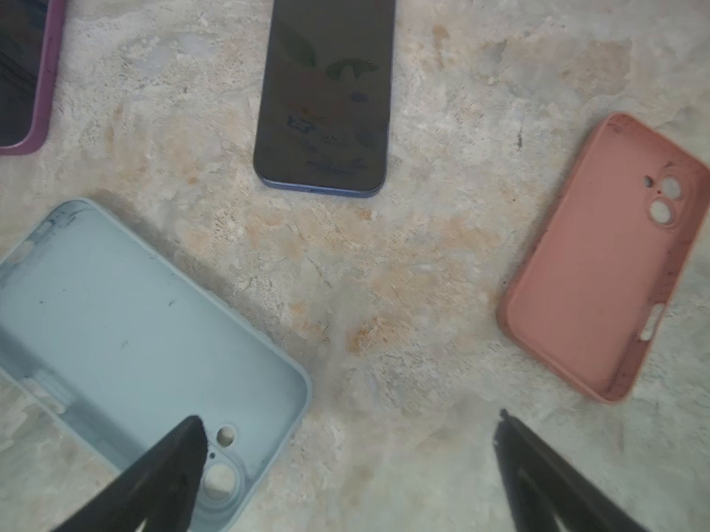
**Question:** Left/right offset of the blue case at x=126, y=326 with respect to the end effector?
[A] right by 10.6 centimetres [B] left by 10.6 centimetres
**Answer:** [B] left by 10.6 centimetres

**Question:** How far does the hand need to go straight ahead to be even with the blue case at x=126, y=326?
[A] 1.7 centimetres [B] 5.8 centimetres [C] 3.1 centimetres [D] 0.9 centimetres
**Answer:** [B] 5.8 centimetres

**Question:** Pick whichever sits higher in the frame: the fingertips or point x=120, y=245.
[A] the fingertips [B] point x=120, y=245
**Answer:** [B] point x=120, y=245

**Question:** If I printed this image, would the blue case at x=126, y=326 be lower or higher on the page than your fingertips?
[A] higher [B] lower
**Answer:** [A] higher

